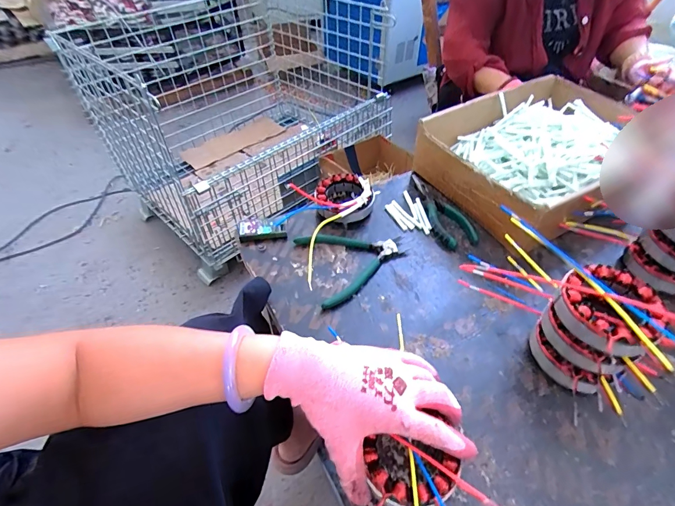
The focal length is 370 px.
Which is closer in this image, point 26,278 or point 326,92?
point 26,278

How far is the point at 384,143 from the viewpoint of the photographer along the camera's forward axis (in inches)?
48.09

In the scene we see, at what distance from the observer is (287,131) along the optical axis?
160.4 centimetres

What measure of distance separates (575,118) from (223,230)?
0.876 metres

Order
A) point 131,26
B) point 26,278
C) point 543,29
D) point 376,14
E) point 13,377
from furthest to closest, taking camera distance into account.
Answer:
point 131,26 → point 26,278 → point 376,14 → point 543,29 → point 13,377

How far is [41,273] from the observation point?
1273 millimetres

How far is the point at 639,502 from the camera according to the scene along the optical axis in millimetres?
315

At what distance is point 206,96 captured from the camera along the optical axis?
1.591 m

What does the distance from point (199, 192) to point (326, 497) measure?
30.21 inches

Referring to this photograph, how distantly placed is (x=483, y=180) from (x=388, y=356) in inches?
11.30

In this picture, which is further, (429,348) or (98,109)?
(98,109)

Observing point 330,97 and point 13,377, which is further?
point 330,97

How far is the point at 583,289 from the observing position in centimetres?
34.6

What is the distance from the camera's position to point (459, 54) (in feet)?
2.865

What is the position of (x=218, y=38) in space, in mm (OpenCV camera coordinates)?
(-509, -917, 1585)

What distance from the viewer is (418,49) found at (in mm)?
1888

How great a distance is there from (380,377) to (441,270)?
0.230 metres

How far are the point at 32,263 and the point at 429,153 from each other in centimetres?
144.1

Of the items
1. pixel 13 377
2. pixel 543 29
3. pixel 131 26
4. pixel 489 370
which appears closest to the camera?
pixel 13 377

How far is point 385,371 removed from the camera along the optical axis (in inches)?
12.03

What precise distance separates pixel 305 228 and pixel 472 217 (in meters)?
0.247

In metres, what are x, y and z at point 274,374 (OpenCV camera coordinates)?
(-0.047, 0.091, 0.278)

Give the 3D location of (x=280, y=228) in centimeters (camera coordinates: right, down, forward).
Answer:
(-8.1, -3.4, 52.3)
